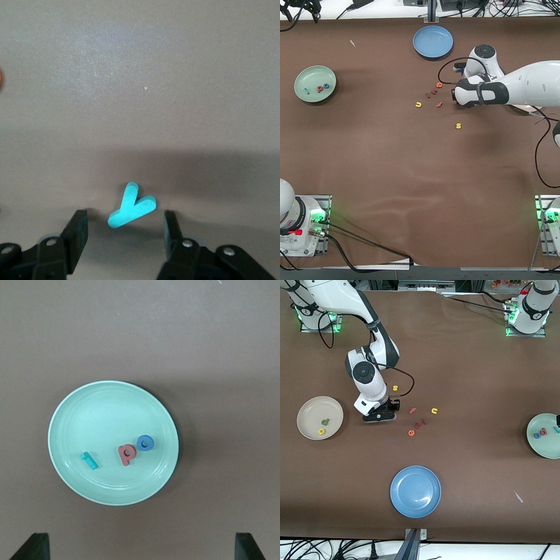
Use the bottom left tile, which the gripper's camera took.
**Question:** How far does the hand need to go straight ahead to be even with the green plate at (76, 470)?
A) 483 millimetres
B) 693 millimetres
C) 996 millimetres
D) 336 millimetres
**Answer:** D

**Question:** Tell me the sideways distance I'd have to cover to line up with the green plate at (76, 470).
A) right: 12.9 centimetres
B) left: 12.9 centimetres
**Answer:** B

